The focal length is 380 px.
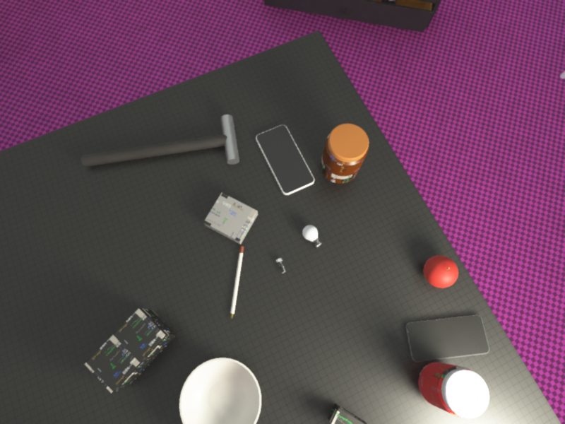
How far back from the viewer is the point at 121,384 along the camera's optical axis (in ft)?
2.11

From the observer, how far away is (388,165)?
0.85m

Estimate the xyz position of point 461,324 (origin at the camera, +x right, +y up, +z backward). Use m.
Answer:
(0.348, -0.218, -0.741)

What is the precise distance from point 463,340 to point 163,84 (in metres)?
1.76

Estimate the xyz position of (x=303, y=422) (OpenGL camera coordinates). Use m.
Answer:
(0.038, -0.383, -0.692)

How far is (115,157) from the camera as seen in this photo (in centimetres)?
81.9

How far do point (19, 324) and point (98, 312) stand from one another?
150 mm

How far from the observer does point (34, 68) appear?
6.349ft

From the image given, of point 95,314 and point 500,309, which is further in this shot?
point 500,309

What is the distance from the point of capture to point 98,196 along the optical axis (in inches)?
32.09

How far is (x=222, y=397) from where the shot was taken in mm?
699

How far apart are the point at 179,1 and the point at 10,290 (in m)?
1.86

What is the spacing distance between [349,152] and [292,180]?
0.15 m

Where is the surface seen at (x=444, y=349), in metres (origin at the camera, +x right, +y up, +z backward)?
(0.309, -0.262, -0.726)

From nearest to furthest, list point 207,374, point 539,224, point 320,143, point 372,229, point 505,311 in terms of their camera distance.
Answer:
point 207,374 < point 372,229 < point 320,143 < point 505,311 < point 539,224

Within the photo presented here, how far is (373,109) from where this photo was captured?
1896mm

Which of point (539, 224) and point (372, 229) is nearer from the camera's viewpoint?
point (372, 229)

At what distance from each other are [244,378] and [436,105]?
1.69 metres

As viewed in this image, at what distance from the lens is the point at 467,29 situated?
2.05 meters

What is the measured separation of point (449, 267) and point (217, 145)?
0.54m

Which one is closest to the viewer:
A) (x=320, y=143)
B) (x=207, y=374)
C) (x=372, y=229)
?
(x=207, y=374)

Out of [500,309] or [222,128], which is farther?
[500,309]

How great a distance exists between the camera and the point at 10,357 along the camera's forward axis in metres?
0.72
